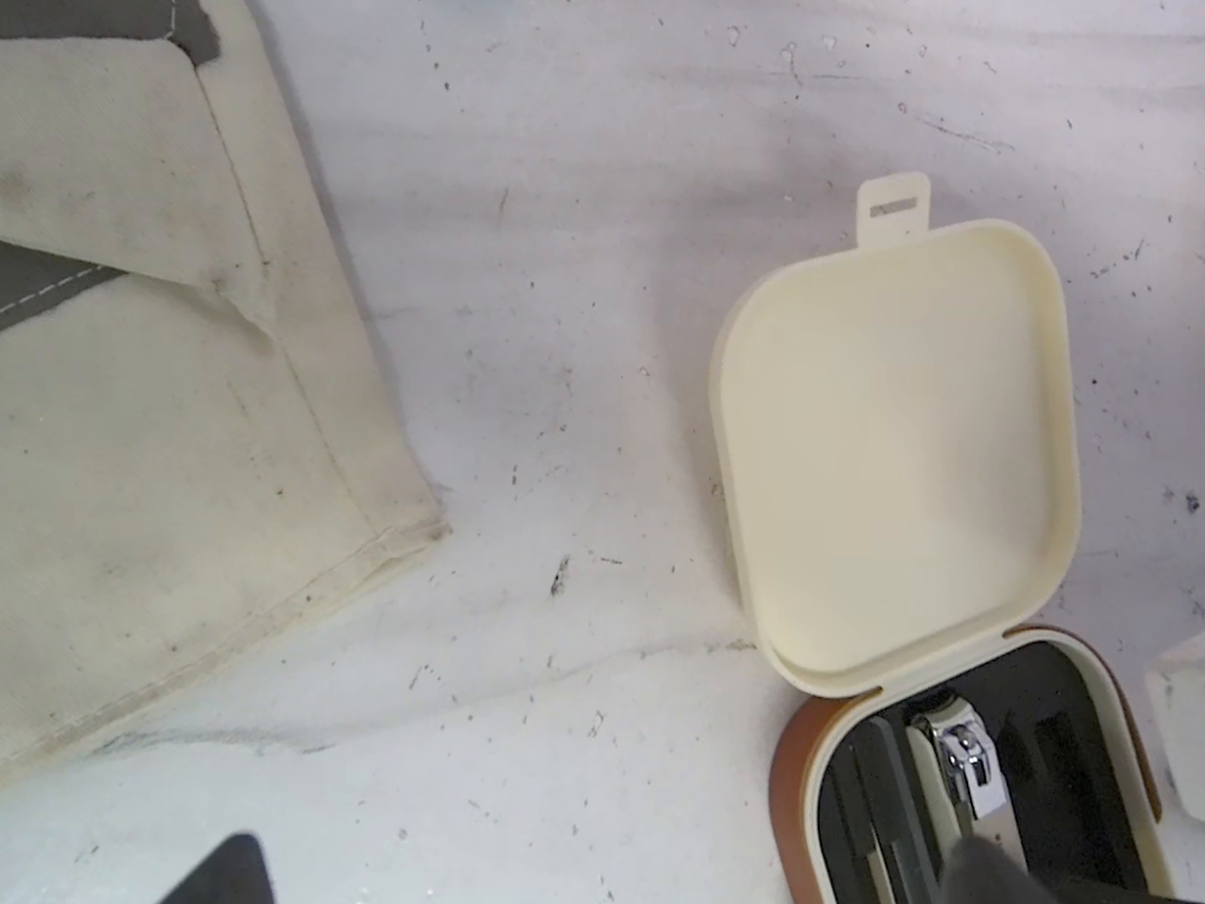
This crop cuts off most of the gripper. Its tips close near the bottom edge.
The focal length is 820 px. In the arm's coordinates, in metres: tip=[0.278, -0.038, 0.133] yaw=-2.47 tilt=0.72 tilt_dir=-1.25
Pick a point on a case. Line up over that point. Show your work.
Case: pixel (891, 379)
Where the gripper would land: (486, 728)
Gap right in the picture ≈ 0.104 m
Gap up in the picture ≈ 0.084 m
Picture right, in the arm's axes = (cos(yaw), sin(yaw)) = (cos(-2.47), sin(-2.47)) = (-0.783, -0.622)
Picture up, in the arm's axes = (-sin(yaw), cos(yaw)) = (0.622, -0.783)
Move = gap right × picture right + gap up × picture up = 0.104 × (-0.783, -0.622) + 0.084 × (0.622, -0.783) = (-0.029, -0.130) m
Target = tip + move = (0.278, -0.038) + (-0.029, -0.130) = (0.249, -0.168) m
Length of the move = √((-0.029)² + (-0.130)²) = 0.133 m
Lined up before the move (within 0.02 m)? 0.133 ≥ 0.02, so no
